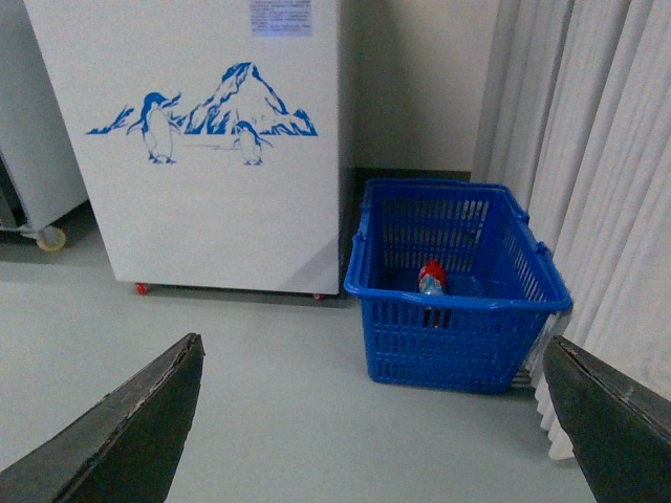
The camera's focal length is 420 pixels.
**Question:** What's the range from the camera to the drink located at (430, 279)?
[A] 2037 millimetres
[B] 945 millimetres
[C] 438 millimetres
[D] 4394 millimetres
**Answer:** B

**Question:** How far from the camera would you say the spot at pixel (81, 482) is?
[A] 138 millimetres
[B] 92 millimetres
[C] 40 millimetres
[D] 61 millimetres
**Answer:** D

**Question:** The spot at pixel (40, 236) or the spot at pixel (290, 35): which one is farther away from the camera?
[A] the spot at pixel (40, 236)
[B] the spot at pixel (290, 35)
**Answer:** A

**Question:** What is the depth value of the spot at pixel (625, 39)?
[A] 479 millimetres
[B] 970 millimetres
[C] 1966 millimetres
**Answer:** A

